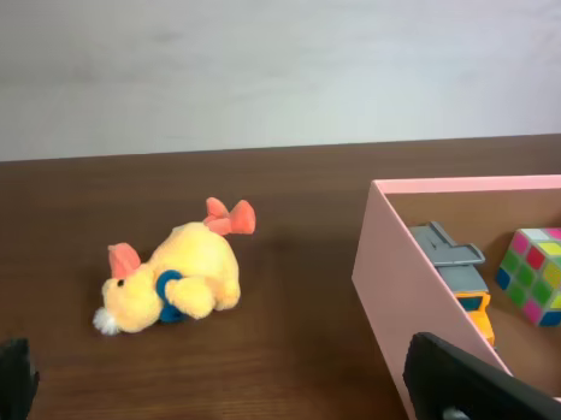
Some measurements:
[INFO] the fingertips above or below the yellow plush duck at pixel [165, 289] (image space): below
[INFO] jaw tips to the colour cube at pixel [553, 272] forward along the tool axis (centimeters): 17
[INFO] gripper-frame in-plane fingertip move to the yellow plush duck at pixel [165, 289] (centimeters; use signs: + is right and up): -4, -11
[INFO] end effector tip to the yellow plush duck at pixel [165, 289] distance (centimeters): 21
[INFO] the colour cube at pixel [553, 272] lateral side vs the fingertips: right
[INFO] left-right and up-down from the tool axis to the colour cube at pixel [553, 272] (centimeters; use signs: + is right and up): 25, -9
